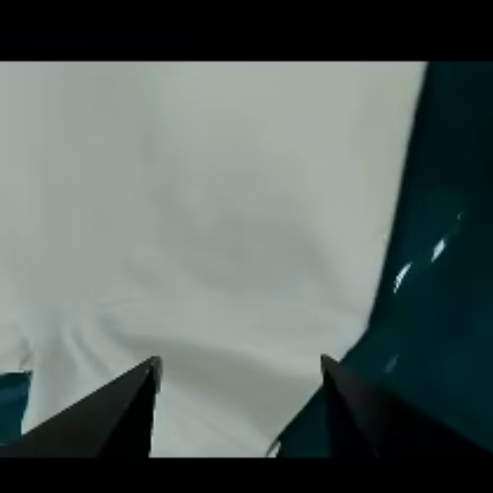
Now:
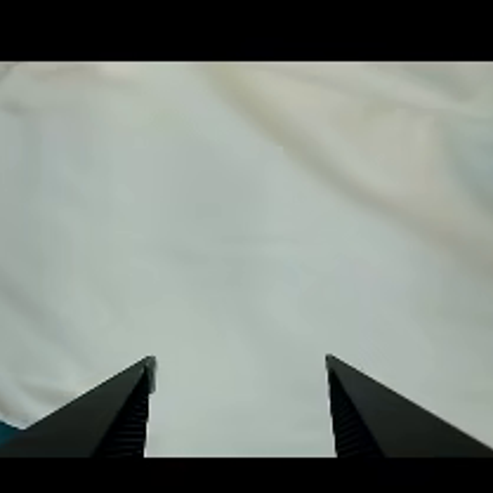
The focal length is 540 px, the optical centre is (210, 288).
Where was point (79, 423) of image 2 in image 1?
on the gripper
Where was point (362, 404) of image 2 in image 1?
on the gripper
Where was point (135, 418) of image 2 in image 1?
on the gripper
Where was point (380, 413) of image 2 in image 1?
on the gripper
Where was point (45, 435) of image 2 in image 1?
on the gripper
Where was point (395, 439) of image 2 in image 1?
on the gripper
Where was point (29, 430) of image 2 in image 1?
on the gripper
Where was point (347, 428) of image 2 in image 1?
on the gripper
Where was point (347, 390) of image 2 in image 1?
on the gripper
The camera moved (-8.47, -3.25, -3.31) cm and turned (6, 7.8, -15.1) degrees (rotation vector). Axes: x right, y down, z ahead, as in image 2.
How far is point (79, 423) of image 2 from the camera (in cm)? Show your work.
In image 1: it moves with the camera, so can't triangulate
Depth ≈ 12.0 cm
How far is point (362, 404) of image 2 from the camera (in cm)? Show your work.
In image 1: it moves with the camera, so can't triangulate
Depth ≈ 12.9 cm
